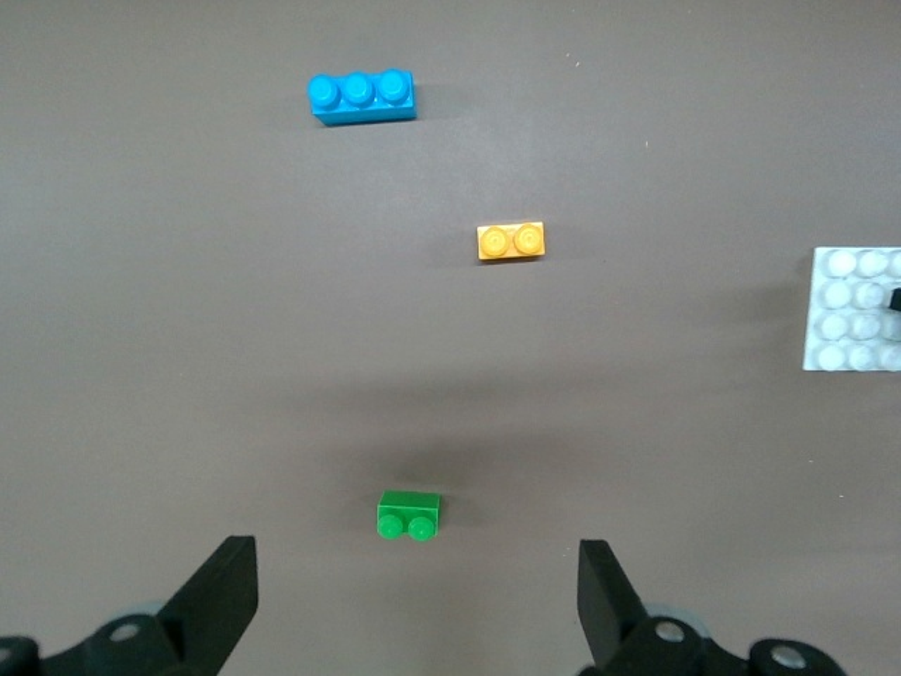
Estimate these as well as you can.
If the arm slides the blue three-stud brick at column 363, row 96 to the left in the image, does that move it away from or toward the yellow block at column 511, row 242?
Away from.
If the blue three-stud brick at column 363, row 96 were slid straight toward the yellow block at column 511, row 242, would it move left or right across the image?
Right.
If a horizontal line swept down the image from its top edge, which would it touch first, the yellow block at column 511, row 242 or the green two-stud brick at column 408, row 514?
The yellow block.
